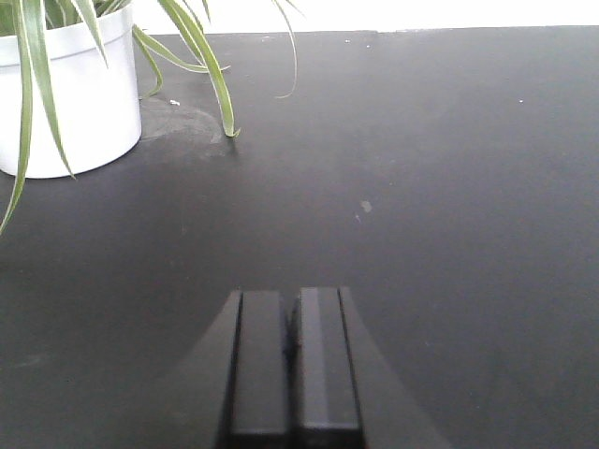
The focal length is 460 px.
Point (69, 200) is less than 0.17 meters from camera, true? No
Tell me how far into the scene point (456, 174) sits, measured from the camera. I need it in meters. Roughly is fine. 0.40 meters
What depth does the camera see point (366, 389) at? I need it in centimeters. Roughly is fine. 8 centimeters
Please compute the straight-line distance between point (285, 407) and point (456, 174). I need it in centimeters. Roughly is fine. 36 centimeters
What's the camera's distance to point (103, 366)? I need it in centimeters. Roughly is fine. 26 centimeters
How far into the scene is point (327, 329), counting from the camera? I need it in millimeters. 100 millimeters
